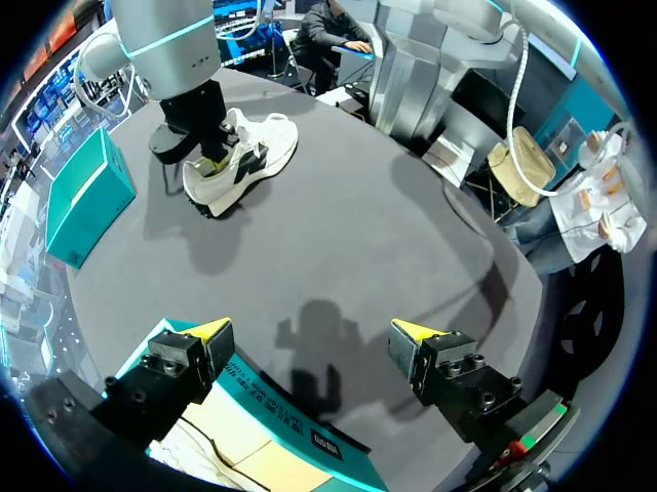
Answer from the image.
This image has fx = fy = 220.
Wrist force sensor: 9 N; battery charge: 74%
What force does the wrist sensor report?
9 N
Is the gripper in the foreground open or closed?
The gripper is open.
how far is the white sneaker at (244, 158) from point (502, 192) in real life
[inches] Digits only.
74.7
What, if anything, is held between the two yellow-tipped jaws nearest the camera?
Nothing is held between the two yellow-tipped jaws.
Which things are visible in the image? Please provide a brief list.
Sneaker, teal boxes, robot arms, grey table, people
